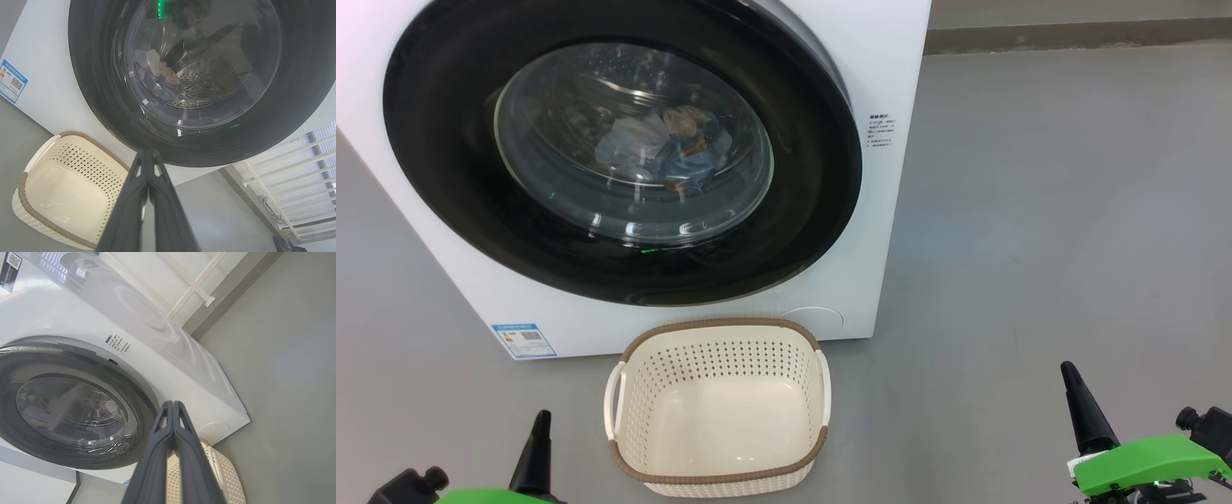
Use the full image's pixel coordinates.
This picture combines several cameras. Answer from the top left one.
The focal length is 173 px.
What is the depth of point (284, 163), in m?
1.493
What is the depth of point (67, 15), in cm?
32.3
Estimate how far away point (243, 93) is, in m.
0.365
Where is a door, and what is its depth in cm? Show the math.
Position in the image: (307, 88)
Edge pixels: (78, 83), (333, 83)
Size in pixels = 333 - 78 = 255 px
Actual size ≈ 46.8 cm
Distance from the camera = focal length × actual size / size in pixels = 173 × 46.8 / 255 = 31.8 cm
